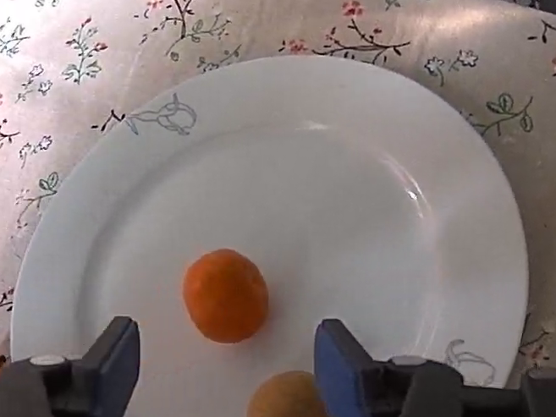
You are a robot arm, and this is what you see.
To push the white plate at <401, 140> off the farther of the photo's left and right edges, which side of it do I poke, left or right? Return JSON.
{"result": "right"}
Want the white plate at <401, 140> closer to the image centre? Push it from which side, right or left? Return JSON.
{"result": "right"}
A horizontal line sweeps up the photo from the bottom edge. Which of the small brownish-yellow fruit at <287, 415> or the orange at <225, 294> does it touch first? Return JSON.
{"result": "the small brownish-yellow fruit"}
